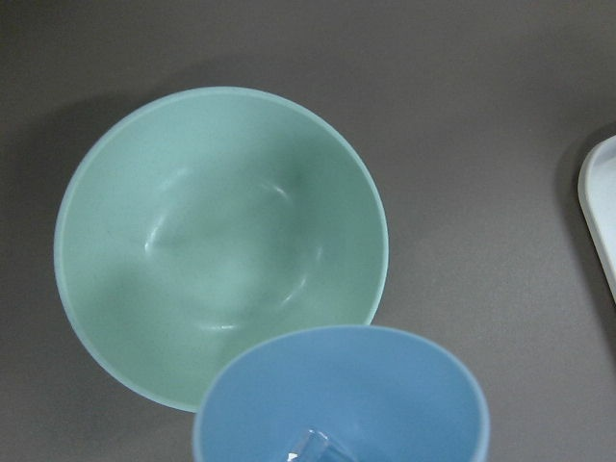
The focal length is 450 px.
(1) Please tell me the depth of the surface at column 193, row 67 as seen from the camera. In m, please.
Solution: Approx. 0.239 metres
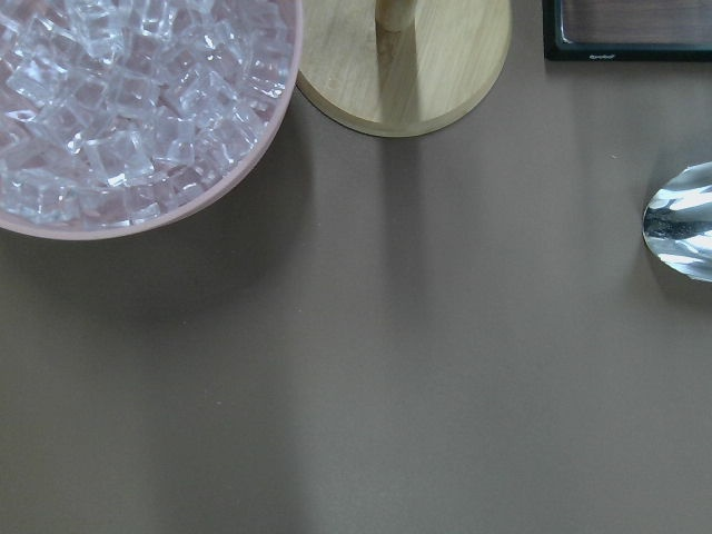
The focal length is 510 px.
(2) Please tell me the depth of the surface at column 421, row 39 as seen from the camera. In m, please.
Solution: Approx. 0.326 metres
